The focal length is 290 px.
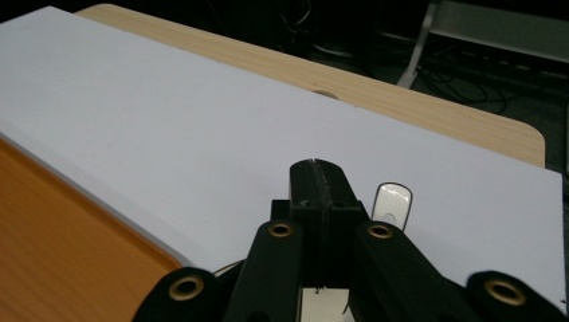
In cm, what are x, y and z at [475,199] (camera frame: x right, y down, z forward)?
(16.3, 3.3, 24.6)

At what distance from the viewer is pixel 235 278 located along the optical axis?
0.066m

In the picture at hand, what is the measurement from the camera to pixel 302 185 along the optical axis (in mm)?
91

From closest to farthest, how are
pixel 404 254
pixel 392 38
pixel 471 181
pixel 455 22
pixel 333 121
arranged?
1. pixel 404 254
2. pixel 471 181
3. pixel 333 121
4. pixel 455 22
5. pixel 392 38

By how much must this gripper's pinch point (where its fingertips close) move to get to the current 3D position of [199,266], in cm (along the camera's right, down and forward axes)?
(-7.1, 7.0, 10.0)

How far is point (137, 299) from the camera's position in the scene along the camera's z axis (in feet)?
0.638

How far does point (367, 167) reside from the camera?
271 mm

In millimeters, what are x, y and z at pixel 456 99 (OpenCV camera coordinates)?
(891, -314, 1495)

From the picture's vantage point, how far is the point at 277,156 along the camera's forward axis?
0.283 metres

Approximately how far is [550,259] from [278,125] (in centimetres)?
25.0

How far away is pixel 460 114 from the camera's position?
0.355 meters

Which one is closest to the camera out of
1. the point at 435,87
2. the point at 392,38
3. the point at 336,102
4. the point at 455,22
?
the point at 336,102

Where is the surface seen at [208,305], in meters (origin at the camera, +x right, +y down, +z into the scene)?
(-0.014, 0.026, 0.053)

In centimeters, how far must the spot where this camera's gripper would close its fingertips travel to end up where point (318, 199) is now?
3.0

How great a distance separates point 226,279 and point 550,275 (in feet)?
0.819

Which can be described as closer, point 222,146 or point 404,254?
point 404,254

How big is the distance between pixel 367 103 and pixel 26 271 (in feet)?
1.196

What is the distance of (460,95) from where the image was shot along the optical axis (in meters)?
1.517

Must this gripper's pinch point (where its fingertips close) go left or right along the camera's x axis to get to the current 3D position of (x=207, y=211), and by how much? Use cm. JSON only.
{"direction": "left", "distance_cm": 7.3}

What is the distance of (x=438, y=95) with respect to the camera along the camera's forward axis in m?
1.513

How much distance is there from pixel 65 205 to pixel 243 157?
0.513 ft

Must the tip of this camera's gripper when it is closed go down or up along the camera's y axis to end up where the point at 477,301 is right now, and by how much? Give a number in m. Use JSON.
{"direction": "down", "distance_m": 0.019}

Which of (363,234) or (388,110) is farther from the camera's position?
(388,110)

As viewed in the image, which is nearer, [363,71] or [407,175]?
[407,175]

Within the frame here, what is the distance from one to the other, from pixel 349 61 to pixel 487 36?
2.169 ft

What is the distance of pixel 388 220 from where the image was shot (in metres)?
0.145

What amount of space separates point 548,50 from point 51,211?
1.712 m
